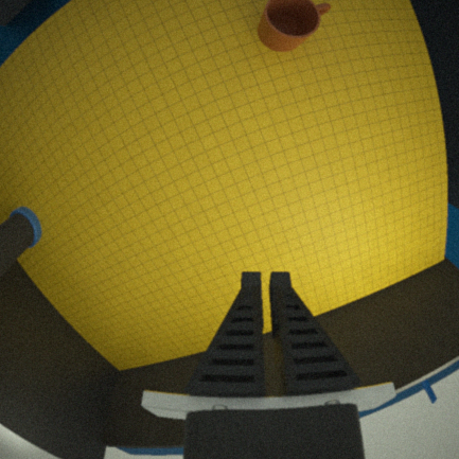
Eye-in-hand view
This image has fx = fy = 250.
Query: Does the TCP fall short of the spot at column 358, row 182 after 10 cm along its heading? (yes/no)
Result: yes
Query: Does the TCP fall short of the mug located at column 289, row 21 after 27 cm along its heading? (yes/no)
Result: yes
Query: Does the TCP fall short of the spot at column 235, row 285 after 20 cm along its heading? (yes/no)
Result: yes
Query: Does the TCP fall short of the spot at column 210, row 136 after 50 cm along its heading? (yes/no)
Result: no
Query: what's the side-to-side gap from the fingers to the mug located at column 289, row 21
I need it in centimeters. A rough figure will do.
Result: 6 right
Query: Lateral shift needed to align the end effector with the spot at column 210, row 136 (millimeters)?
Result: 63 left
